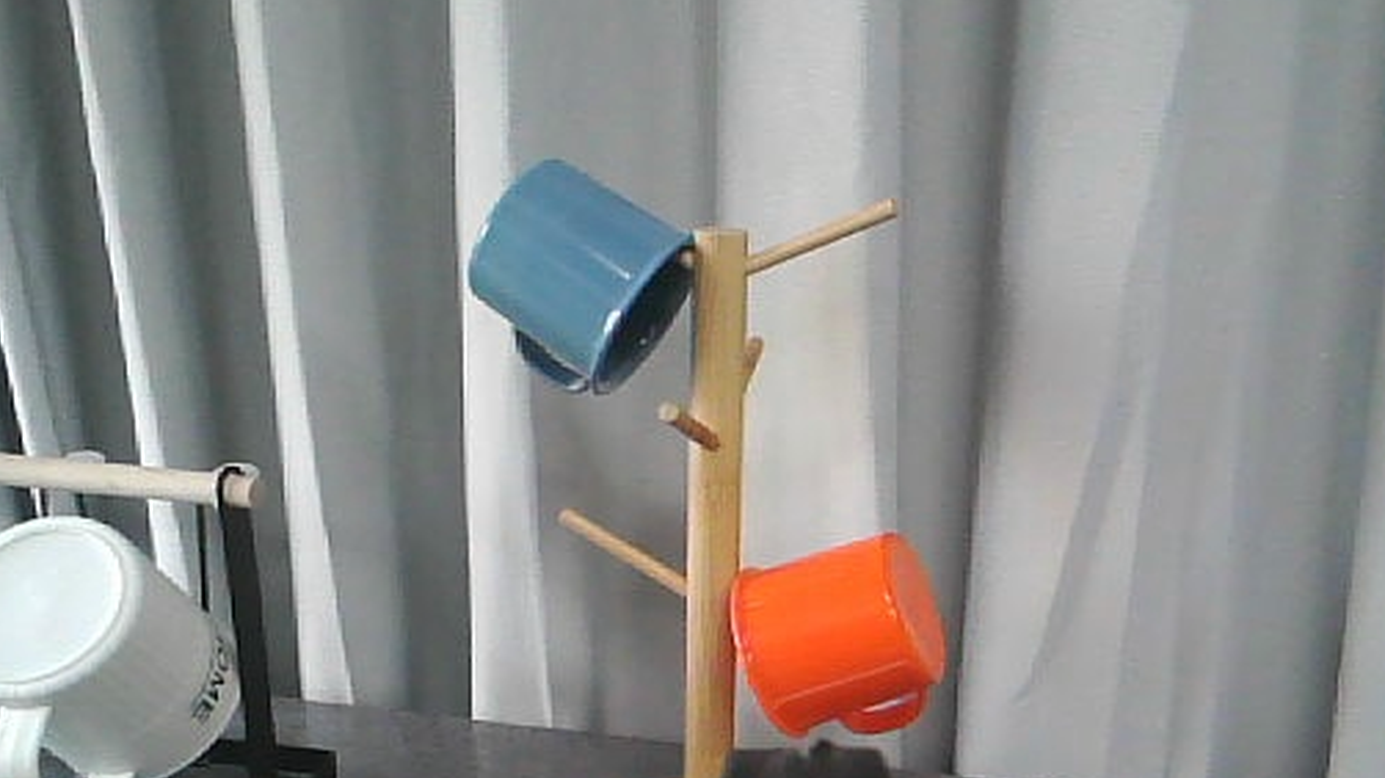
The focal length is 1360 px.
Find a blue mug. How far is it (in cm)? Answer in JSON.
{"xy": [591, 282], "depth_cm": 51.8}
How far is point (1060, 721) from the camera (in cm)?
69.4
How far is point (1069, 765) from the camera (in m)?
0.70
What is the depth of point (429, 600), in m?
0.78
